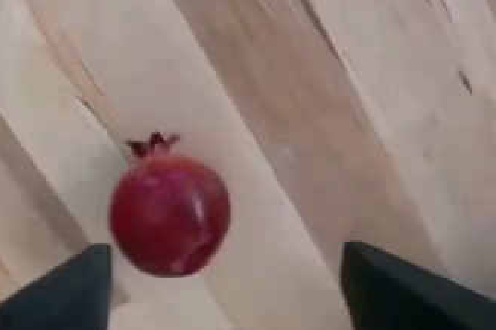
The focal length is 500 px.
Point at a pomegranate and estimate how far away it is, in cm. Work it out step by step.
Position in the image: (169, 213)
Endpoints: (152, 273), (186, 155)
Apparent size = √((186 − 152)² + (273 − 155)²) = 123 px
True size ≈ 4.7 cm
Depth = focal length × true size ÷ apparent size = 500 × 4.7 ÷ 123 = 19.1 cm
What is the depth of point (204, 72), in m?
0.205
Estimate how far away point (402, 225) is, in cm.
22.3
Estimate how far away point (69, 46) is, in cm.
20.3
